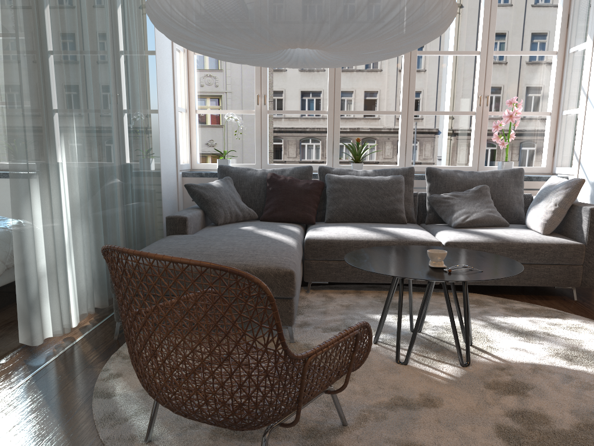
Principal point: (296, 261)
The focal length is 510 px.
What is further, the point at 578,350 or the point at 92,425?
the point at 578,350

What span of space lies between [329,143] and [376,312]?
87.2 inches

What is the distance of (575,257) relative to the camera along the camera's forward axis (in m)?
3.49

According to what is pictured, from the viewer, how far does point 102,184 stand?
299cm

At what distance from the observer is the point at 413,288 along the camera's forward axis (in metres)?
3.82

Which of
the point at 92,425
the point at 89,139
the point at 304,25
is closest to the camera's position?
the point at 92,425

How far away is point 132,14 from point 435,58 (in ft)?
183

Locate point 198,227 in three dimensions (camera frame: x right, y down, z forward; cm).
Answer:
(-73, -25, 382)

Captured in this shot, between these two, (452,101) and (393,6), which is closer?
(393,6)

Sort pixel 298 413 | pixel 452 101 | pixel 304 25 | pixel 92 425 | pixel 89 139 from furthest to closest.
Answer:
pixel 452 101
pixel 89 139
pixel 304 25
pixel 92 425
pixel 298 413

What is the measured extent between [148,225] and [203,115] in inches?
2385

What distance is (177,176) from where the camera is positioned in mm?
4531

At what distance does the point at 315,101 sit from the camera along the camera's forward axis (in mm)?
58600

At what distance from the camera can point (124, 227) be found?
333 cm

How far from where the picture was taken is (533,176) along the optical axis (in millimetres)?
4564

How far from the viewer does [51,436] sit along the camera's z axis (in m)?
1.79

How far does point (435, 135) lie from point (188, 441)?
186 feet

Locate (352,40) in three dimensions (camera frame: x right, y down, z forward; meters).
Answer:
(0.24, -0.95, 2.22)

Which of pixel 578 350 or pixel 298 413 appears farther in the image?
pixel 578 350

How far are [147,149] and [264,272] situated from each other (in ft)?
5.60

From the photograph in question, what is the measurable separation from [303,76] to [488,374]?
60162 mm

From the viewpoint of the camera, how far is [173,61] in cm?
434

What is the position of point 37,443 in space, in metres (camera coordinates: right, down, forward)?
(-0.88, 0.62, 1.75)
